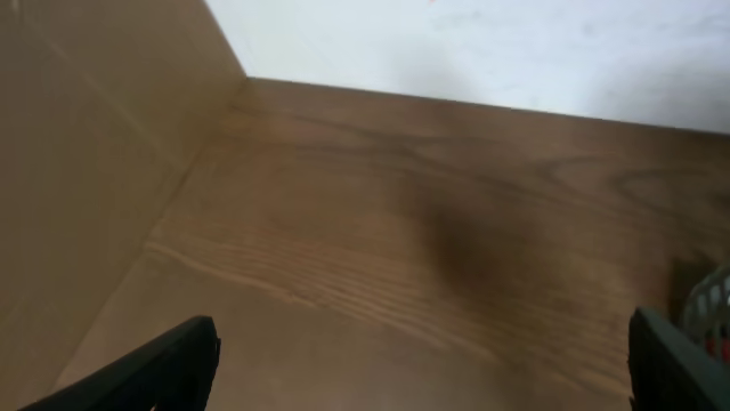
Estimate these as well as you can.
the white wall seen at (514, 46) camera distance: 46.0 cm
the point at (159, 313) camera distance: 47.9 cm
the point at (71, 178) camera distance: 42.6 cm
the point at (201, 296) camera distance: 48.1 cm
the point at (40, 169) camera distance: 39.4 cm
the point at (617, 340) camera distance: 37.7 cm
